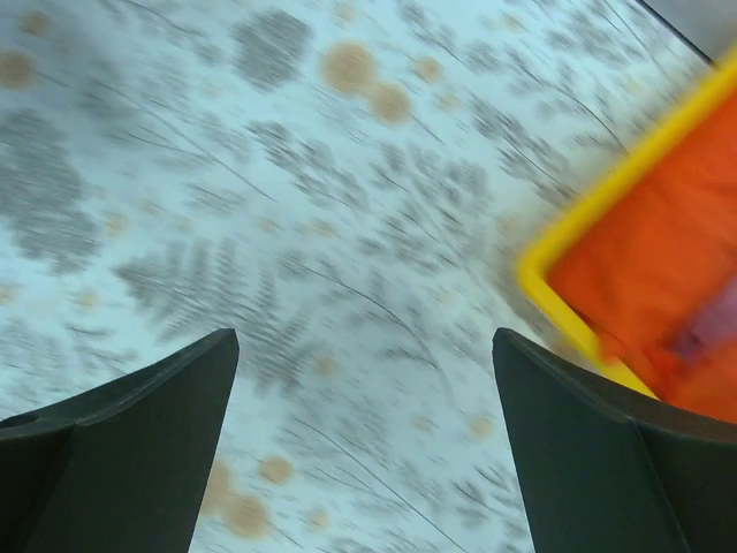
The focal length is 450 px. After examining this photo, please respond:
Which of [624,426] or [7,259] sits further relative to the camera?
[7,259]

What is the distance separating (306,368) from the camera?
0.319 m

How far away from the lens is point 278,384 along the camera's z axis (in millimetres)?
319

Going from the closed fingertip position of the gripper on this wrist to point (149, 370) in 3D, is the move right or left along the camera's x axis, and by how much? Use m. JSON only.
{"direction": "left", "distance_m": 0.049}

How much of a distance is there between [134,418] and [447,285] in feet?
0.838

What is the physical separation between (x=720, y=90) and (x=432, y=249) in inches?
7.66

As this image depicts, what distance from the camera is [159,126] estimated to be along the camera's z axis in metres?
0.329

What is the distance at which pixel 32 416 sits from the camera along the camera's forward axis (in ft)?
0.256

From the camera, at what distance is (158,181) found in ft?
1.075

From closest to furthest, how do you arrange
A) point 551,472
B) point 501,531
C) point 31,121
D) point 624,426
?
point 624,426 → point 551,472 → point 501,531 → point 31,121

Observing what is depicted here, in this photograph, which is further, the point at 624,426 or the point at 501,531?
the point at 501,531

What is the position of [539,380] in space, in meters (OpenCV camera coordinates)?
(0.041, 0.024, 0.109)

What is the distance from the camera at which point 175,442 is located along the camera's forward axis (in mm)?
102

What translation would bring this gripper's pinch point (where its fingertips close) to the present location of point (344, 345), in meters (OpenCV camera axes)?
(-0.015, 0.025, 0.169)

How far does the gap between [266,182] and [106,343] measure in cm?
16.4

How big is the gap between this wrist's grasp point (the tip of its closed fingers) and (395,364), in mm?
173

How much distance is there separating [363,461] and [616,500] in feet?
0.851

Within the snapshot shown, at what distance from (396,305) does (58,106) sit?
0.954 feet

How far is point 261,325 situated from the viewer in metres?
0.321

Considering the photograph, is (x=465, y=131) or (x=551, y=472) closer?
(x=551, y=472)

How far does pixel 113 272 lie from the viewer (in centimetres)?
32.5

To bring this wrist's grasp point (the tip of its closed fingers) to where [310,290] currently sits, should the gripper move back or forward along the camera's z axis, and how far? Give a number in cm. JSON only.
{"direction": "forward", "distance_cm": 17.2}

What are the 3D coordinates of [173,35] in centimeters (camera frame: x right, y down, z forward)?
(-14.5, -18.3, 33.2)

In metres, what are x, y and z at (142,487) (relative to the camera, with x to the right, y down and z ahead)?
(-0.044, 0.040, 0.087)

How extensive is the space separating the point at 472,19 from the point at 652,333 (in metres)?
0.248

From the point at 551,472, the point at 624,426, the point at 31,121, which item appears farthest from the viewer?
the point at 31,121

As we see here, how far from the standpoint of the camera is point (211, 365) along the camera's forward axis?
0.124 meters
